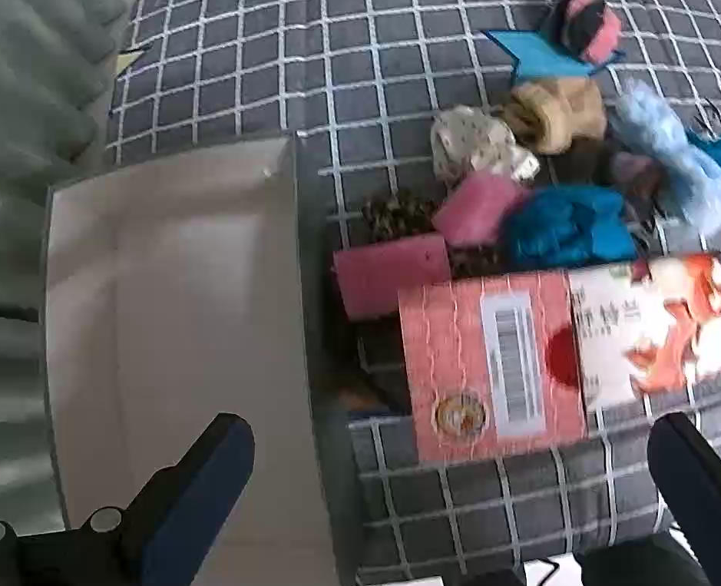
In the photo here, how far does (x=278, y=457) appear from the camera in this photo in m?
0.345

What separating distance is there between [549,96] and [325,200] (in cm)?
19.1

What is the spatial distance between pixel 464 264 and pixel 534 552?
0.231m

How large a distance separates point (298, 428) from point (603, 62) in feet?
1.360

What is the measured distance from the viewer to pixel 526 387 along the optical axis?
192 millimetres

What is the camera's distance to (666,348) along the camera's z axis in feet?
0.860

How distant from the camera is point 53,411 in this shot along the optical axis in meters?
0.278

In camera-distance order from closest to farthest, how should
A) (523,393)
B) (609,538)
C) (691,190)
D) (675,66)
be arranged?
(523,393) → (691,190) → (609,538) → (675,66)

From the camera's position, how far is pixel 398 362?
350mm

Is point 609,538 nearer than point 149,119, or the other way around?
point 609,538

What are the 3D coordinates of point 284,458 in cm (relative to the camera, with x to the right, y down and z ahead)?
(-6.2, 12.5, 34.4)

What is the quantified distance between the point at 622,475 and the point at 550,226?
20.5cm

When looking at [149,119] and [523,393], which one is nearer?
[523,393]

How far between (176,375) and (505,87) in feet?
1.202

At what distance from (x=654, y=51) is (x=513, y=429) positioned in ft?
1.319

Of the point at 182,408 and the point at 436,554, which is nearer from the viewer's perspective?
the point at 436,554

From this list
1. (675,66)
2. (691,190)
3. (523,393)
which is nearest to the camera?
(523,393)

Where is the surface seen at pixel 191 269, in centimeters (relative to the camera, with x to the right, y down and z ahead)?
(-14.1, -1.8, 37.3)

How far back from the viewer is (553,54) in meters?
0.364

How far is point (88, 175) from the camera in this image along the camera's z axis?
0.977 feet

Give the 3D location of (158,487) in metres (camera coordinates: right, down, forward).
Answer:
(-0.042, 0.038, 0.083)

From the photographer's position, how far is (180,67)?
0.404 metres

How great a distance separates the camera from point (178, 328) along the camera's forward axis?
0.369m
